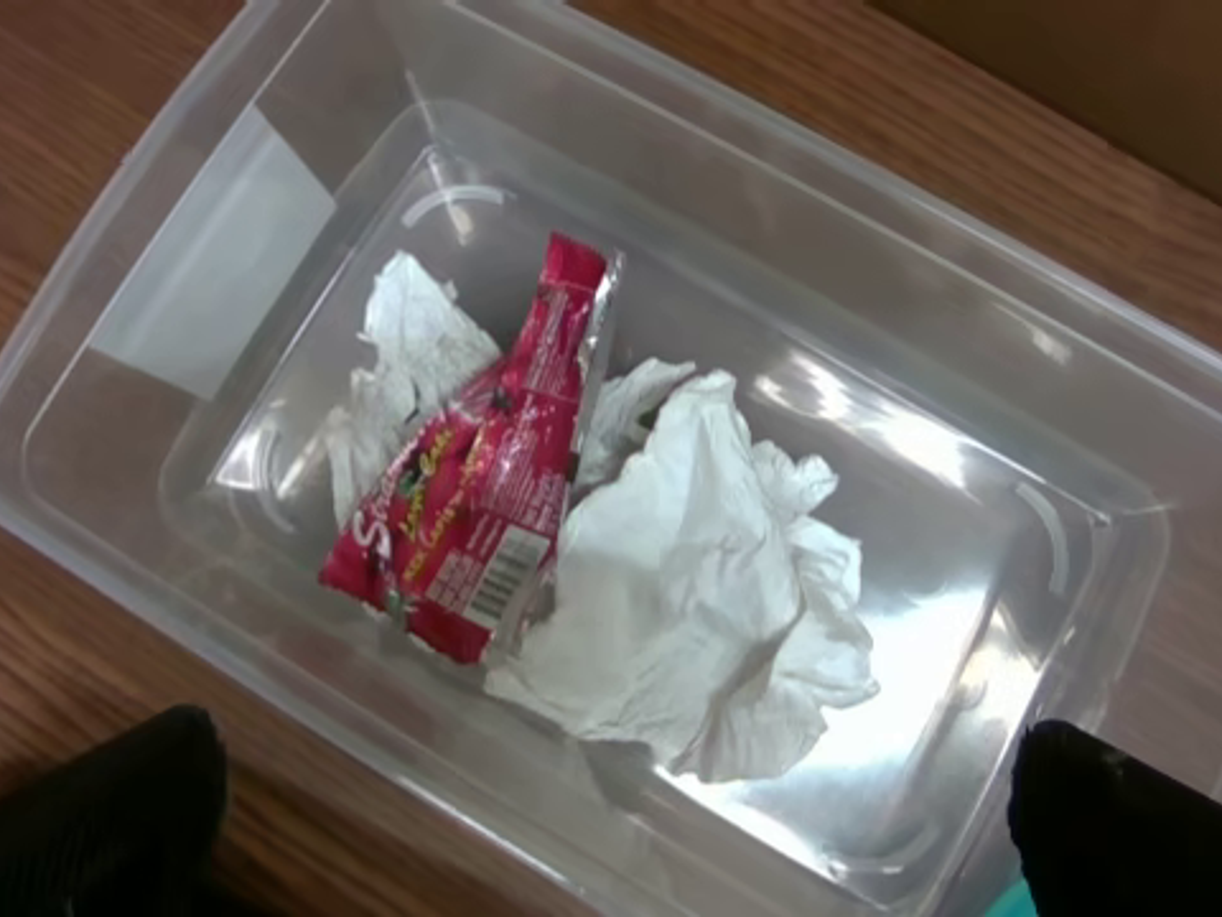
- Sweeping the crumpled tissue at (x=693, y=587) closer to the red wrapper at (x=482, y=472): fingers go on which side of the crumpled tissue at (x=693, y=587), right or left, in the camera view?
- right
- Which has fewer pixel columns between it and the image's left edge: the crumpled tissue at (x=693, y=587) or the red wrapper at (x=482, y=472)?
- the red wrapper
